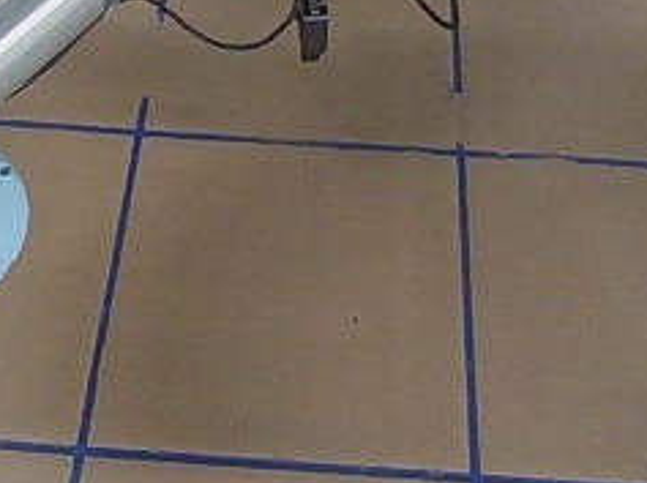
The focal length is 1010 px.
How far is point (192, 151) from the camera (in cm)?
123.6
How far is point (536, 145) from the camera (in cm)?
124.2
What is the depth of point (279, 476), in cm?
100.7
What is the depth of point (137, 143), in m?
1.245
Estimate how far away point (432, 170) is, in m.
1.223
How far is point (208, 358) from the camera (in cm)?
108.0
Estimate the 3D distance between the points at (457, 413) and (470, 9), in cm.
58.7
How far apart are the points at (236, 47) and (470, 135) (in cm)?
32.7
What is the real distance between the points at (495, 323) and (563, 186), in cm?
21.2
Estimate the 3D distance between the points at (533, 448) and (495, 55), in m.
0.528
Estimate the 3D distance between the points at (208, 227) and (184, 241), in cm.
3.4
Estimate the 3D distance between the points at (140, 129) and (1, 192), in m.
0.588
